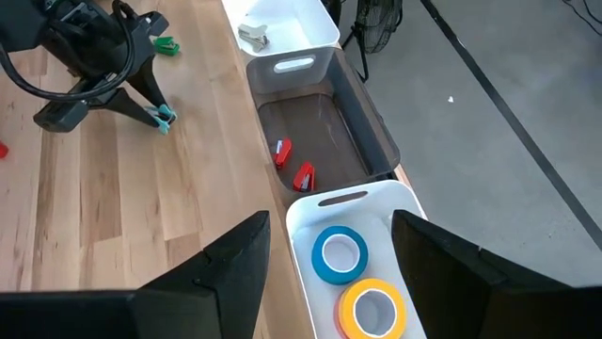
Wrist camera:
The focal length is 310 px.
Along the viewing direction, how far away is the spot at pixel (451, 272)?
approx. 2.7 inches
Find the depth of the blue tape roll at (340, 254).
approx. 13.5 inches
Can you tell if the spot at pixel (281, 135) is more than 9 inches away from the camera?
yes
Of the spot at pixel (176, 95) and the spot at pixel (405, 237), which one is farther from the camera?
the spot at pixel (176, 95)
So how far is the blue tape roll at (340, 254) from the spot at pixel (230, 109)?
approx. 10.1 inches
The spot at pixel (322, 72) — depth?
approx. 17.9 inches
